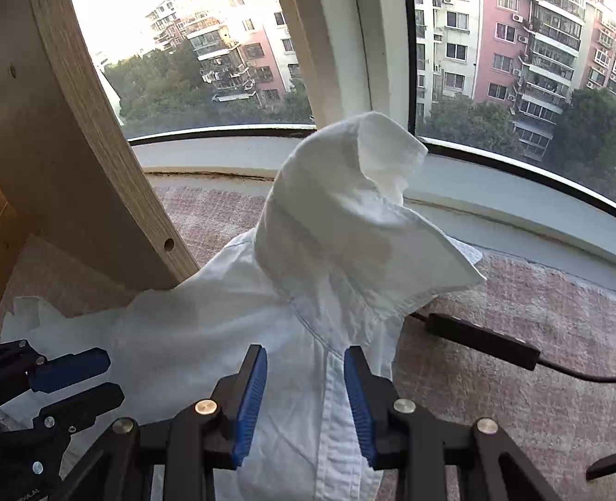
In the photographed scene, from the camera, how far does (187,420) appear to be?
2.55 inches

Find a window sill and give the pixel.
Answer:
(512, 192)

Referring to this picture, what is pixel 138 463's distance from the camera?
5.1 centimetres

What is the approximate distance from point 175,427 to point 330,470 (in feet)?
0.358

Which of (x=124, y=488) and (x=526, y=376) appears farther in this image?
(x=526, y=376)

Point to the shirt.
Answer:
[304, 294]

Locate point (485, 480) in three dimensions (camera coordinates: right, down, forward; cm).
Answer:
(4.2, 5.1, 4.0)

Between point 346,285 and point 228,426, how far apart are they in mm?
109

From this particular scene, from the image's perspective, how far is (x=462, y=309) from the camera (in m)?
0.190

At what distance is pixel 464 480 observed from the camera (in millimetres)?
50

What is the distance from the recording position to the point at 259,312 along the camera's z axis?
17.5 cm

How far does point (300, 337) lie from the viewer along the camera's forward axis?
0.168 m

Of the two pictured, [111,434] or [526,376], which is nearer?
[111,434]

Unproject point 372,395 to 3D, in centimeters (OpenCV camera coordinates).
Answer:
(2.1, 4.6, 8.2)

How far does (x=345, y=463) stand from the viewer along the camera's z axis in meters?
0.127

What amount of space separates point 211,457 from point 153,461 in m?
0.020

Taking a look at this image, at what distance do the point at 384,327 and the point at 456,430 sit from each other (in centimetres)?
10.1

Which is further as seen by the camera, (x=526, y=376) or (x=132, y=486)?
(x=526, y=376)

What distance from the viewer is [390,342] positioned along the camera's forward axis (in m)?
0.162
